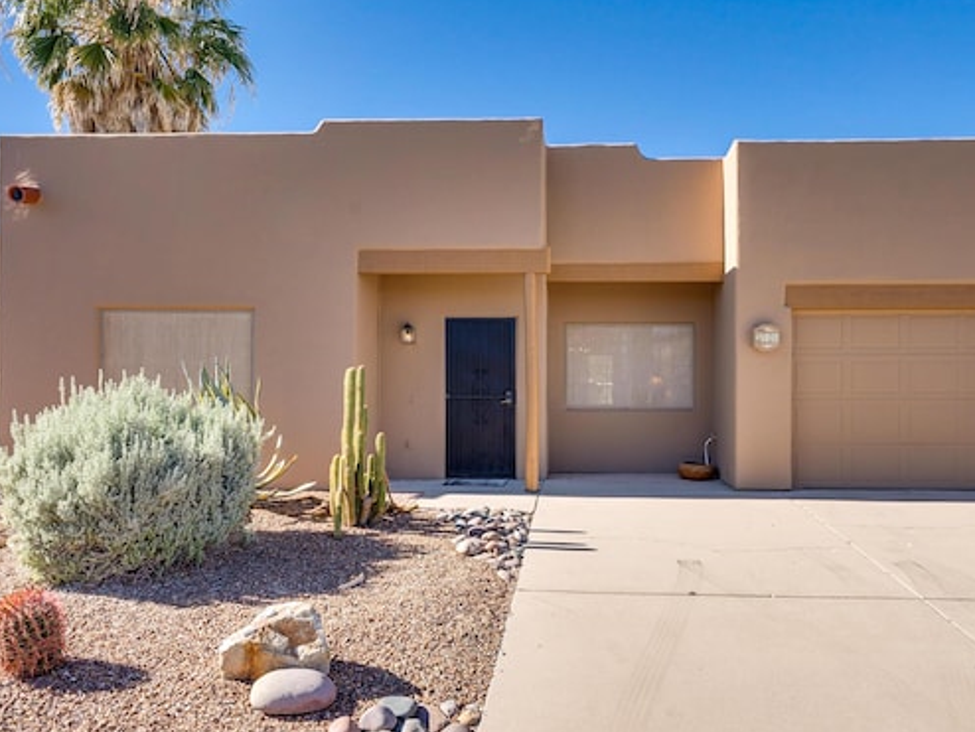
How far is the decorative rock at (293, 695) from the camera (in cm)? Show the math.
Edge pixels: (249, 693), (337, 690)
Actual size: about 38.1 cm
Size in the image = sqrt((337 - 249)^2 + (693 - 690)^2) = 88 px
Focal length: about 680 px
Distance from the camera = focal length * actual size / size in the image = 680 * 38.1 / 88 = 294.4 cm
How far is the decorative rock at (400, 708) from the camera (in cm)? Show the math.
Edge pixels: (378, 703), (417, 703)
Actual size: about 17.4 cm
Size in the image = 417 - 378 = 39 px
Distance from the camera = focal length * actual size / size in the image = 680 * 17.4 / 39 = 303.4 cm
